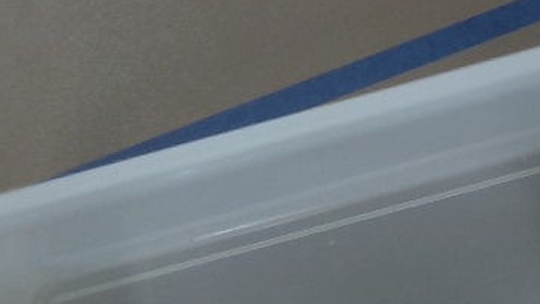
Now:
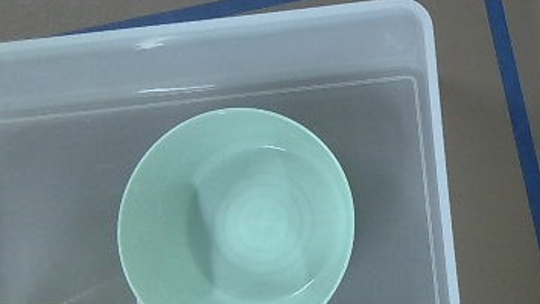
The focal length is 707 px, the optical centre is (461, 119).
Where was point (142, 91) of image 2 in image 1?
[420, 176]
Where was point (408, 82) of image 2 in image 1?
out of view
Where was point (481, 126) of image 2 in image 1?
out of view
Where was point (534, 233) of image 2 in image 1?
out of view
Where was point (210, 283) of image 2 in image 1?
out of view
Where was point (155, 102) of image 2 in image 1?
[442, 190]
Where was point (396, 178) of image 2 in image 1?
out of view
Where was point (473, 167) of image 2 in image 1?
out of view
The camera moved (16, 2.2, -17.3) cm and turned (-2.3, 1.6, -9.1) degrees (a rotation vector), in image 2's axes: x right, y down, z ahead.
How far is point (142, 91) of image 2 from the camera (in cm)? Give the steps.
In image 1: (420, 176)
Lens distortion: small
Corrected for the turn = (420, 176) rotated by (2.3, -1.6, 9.1) degrees = (394, 139)
Disparity in x = 394 - 142 = 252 px
Pixels from centre = 394 - 461 = -67 px
Depth = (focal length × move right - pixels from centre × move ahead) / disparity = (707 × 16 - (-67) × (-17.3)) / 252 = (11312 - 1159.1) / 252 = 10152.9 / 252 = 40.3 cm
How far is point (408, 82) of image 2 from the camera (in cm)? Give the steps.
In image 1: out of view, so can't triangulate
Estimated depth ≈ 40.4 cm
